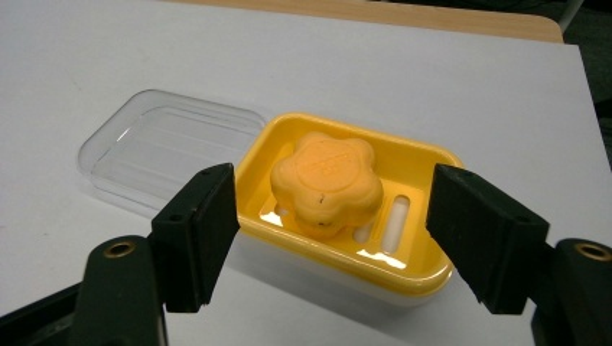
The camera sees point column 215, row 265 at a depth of 8.1 cm.
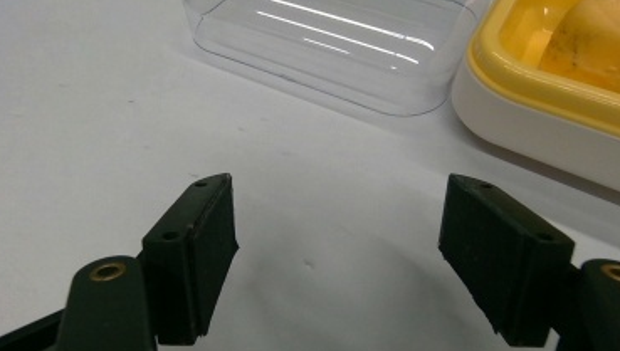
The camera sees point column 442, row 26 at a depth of 18.4 cm.
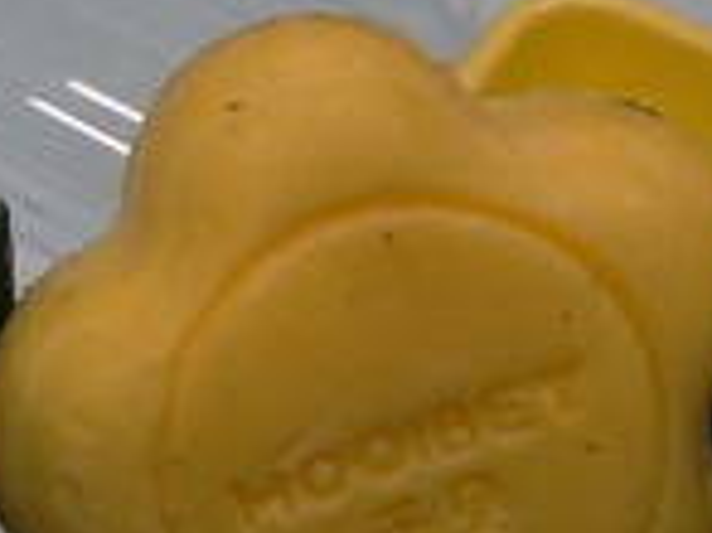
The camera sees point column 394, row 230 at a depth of 6.8 cm.
